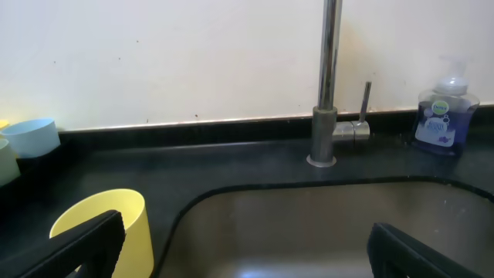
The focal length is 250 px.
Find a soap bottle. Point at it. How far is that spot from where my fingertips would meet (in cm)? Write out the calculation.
Where the fingertips would meet: at (246, 219), depth ≈ 9.9 cm
Soap bottle: at (448, 105), depth ≈ 40.2 cm
Forward = object depth - fingertip depth = 40.2 - 9.9 = 30.3 cm
Right of the fingertips ≈ 32.5 cm
Down from the fingertips ≈ -8.8 cm
Distance = √(forward² + right² + down²) = √(30.3² + 32.5² + (-8.8)²) = 45.3 cm
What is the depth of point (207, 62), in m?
0.460
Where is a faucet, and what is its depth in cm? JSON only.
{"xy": [332, 131], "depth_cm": 39.3}
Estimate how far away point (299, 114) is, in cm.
50.1
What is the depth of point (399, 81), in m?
0.480
